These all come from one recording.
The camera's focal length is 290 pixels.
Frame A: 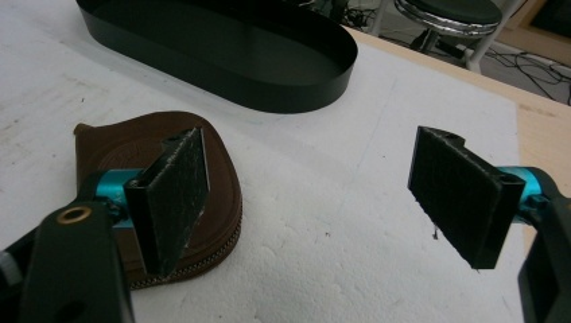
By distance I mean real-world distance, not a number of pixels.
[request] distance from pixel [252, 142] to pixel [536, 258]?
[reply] 183 mm.
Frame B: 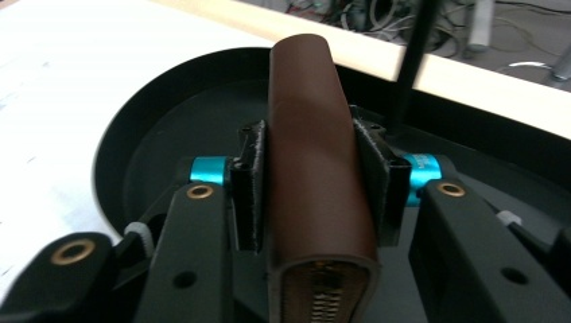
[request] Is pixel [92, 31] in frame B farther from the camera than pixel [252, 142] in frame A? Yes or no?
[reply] Yes.
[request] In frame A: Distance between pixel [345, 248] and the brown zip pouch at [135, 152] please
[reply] 137 mm.
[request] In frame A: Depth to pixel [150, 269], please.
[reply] 77 mm.
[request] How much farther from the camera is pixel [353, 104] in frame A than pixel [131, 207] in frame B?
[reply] 100 mm.
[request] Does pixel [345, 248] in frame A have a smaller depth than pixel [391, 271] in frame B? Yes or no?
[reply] No.
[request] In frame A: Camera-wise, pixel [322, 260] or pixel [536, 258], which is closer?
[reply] Pixel [536, 258].
